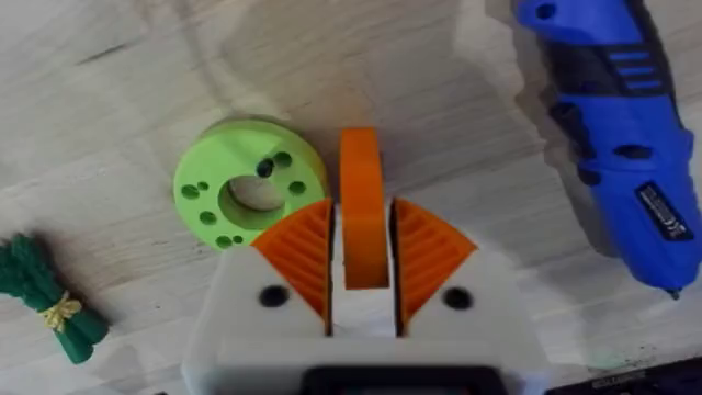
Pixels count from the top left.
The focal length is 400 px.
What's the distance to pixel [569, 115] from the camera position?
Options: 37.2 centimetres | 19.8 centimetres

19.8 centimetres

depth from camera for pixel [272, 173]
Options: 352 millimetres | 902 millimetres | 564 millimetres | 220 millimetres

220 millimetres

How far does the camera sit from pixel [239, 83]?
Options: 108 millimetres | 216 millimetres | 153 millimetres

216 millimetres

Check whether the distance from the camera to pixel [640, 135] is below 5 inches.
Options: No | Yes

No

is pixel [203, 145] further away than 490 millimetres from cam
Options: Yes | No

No

